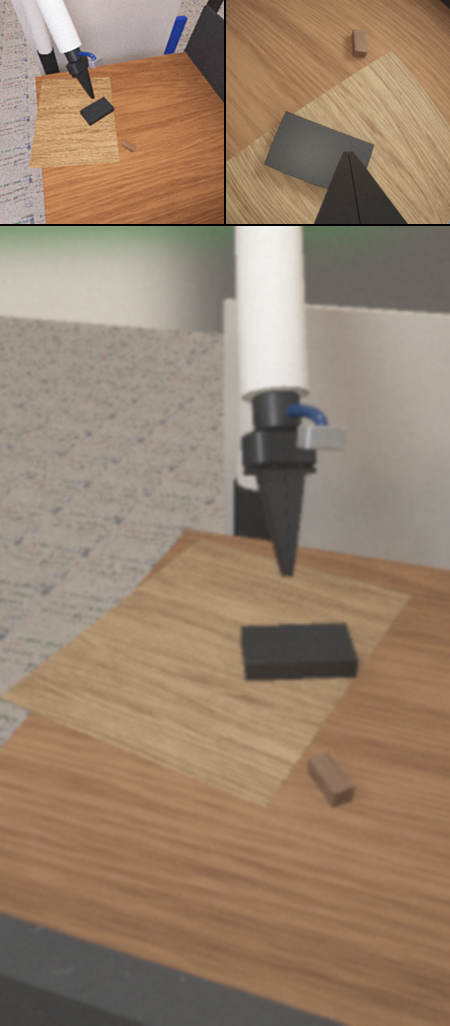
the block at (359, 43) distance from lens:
0.296 meters
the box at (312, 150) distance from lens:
0.225 meters
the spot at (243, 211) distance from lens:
0.208 meters
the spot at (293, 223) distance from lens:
0.217 meters
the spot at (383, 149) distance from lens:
0.271 meters
